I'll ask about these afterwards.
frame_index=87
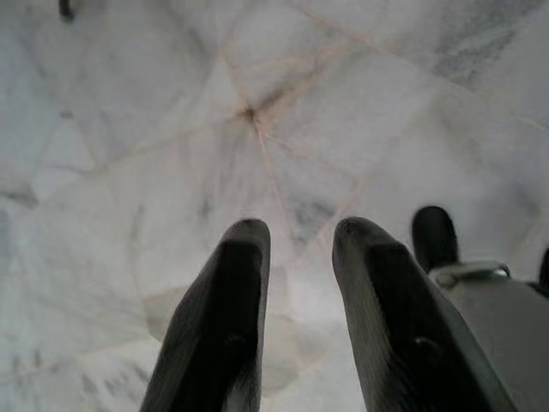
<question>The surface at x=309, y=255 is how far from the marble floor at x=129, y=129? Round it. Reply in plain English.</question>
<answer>It comes to 53 cm.</answer>
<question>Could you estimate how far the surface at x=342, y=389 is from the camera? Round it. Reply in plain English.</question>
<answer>That's 69 cm.</answer>
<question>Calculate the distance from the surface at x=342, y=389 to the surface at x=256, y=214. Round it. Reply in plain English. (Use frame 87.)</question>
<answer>Somewhere around 39 cm.</answer>
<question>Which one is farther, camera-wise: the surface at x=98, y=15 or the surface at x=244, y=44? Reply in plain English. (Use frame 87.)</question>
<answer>The surface at x=98, y=15, I'd say.</answer>
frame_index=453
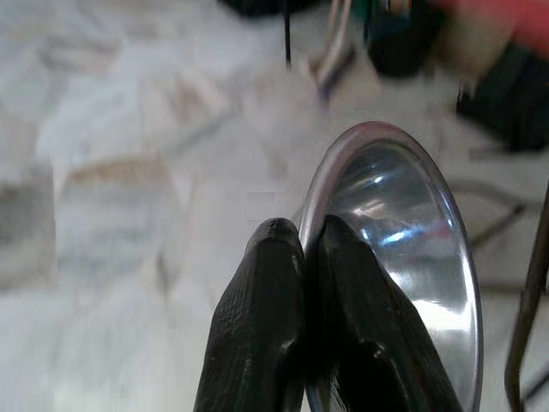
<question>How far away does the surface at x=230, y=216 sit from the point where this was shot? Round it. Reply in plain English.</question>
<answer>98 cm.</answer>
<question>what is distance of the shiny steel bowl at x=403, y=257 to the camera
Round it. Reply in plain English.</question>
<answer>Around 17 cm.</answer>
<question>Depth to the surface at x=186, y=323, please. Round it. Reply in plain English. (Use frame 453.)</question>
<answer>Its depth is about 82 cm.</answer>
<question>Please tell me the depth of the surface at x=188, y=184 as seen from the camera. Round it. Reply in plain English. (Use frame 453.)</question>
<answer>Looks like 104 cm.</answer>
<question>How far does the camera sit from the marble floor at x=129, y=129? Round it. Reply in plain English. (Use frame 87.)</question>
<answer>It's 84 cm away.</answer>
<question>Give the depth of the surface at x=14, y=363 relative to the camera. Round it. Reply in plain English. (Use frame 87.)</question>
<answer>94 cm.</answer>
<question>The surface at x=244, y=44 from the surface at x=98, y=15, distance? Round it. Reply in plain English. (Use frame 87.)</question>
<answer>About 43 cm.</answer>
